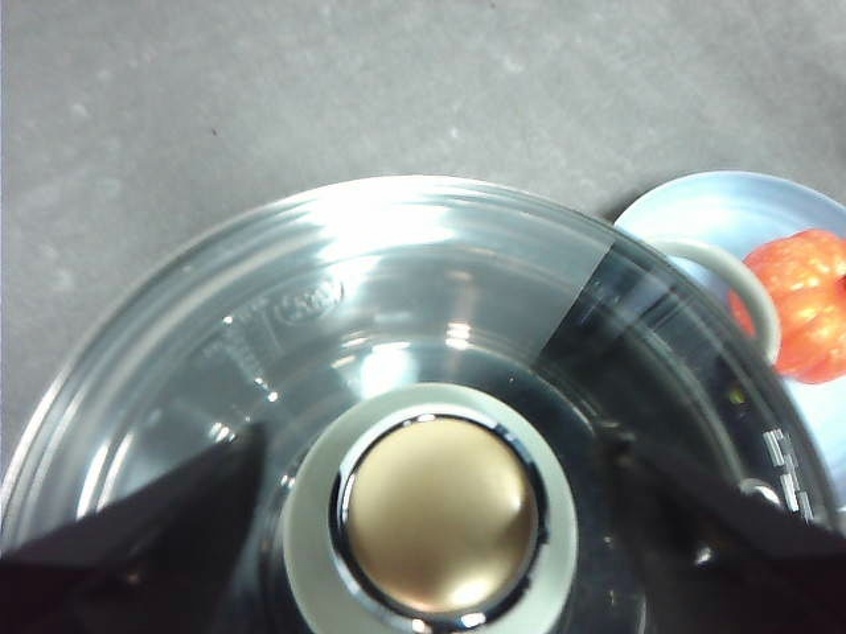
The left/right displacement of the orange pumpkin @ (800, 267) relative to the tool tip is 19 cm right.
The separation between the fingertips and the blue plate @ (732, 210) measures 33 cm.
Straight-line range from the fingertips to the lid @ (304, 322): 11 cm.
The axial distance from the jaws to the orange pumpkin @ (800, 267) is 19 cm.
